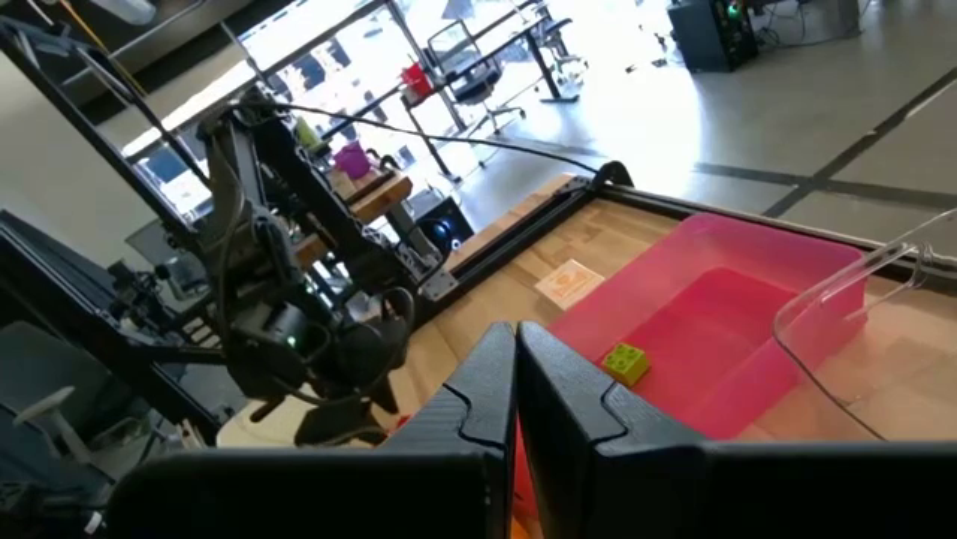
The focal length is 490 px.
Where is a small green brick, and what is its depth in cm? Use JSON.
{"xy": [625, 364], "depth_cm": 47.5}
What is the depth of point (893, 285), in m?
0.41
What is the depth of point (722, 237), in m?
0.51
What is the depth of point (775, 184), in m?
2.17
